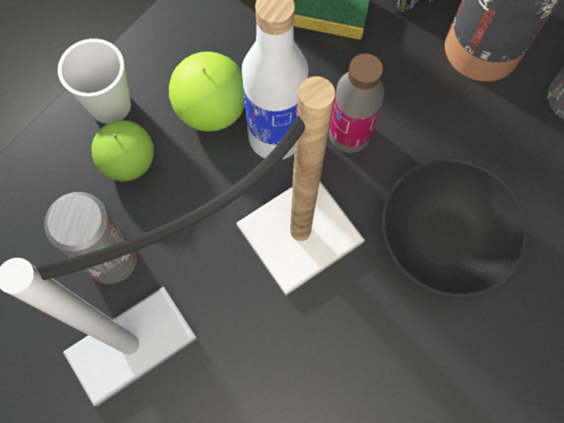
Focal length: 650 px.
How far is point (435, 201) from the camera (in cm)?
69.2
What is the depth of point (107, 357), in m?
0.629
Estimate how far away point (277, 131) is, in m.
0.646
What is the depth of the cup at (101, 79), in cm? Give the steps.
Real size ≈ 8.7 cm
Opposite edges: (71, 47), (129, 108)
Size in the image = √((129 - 71)² + (108 - 47)²) = 84 px
Distance from the camera = focal length · real size / size in the image = 650 · 8.7 / 84 = 67.3 cm
